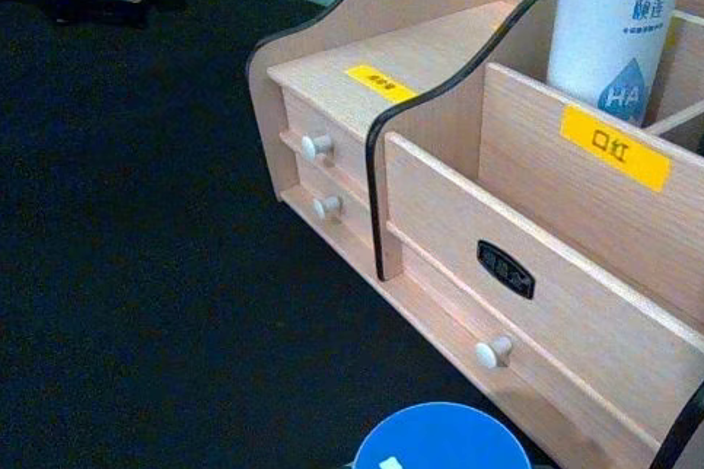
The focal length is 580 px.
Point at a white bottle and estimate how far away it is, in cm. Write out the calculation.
Location: (614, 0)
Opposite edges: (557, 12), (664, 42)
Span in the image = √((664 − 557)² + (42 − 12)²) = 111 px
Real span ≈ 4.3 cm
Depth = focal length × real span / span in the image = 580 × 4.3 / 111 = 22.5 cm
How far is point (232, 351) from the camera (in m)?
0.280
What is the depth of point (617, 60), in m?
0.219
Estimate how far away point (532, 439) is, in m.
0.235
